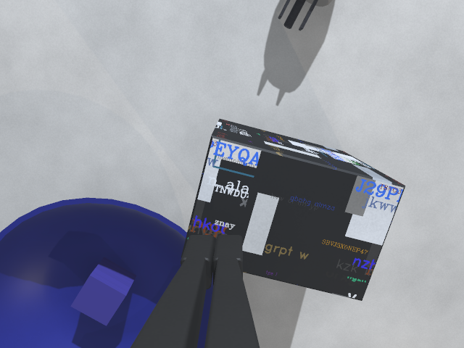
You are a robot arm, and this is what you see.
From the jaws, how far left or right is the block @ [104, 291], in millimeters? Left by 72 millimeters.
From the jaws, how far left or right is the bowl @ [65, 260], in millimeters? Left by 106 millimeters.
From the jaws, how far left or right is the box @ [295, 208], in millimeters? Right by 31 millimeters.
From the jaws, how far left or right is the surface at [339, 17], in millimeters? Right by 66 millimeters.
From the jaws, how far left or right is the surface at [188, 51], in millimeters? Left by 22 millimeters.
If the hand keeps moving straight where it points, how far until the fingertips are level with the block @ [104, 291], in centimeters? 6.5 centimeters.
